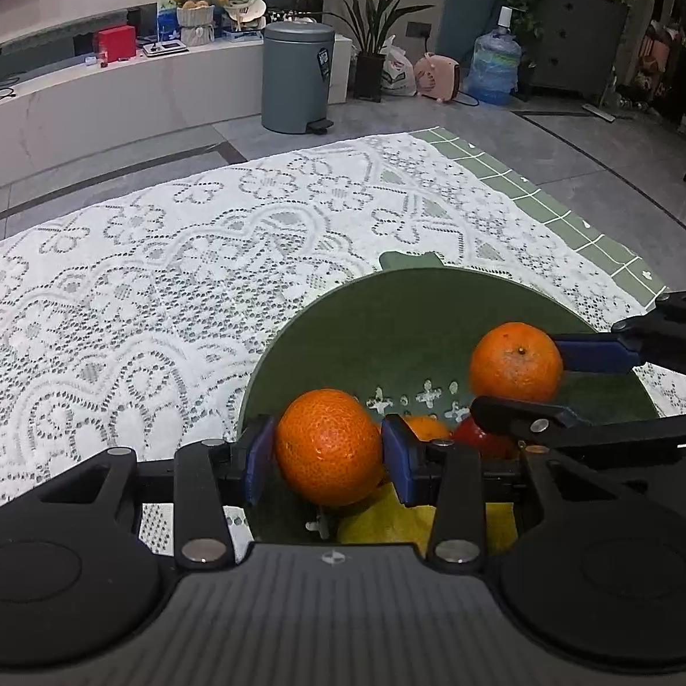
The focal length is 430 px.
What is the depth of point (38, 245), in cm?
33.5
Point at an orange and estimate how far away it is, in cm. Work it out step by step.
Pixel: (328, 443)
Edge pixels: (317, 390), (339, 505)
Span in pixels = √((339 - 317)² + (505 - 390)²) = 117 px
Physical span ≈ 4.2 cm
Distance = focal length × physical span / span in pixels = 430 × 4.2 / 117 = 15.4 cm
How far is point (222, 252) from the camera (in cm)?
34.5
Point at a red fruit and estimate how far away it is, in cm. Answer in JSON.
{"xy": [492, 446], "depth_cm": 18.4}
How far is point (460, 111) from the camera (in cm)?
188.4
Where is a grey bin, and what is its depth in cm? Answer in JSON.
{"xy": [296, 49], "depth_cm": 124.7}
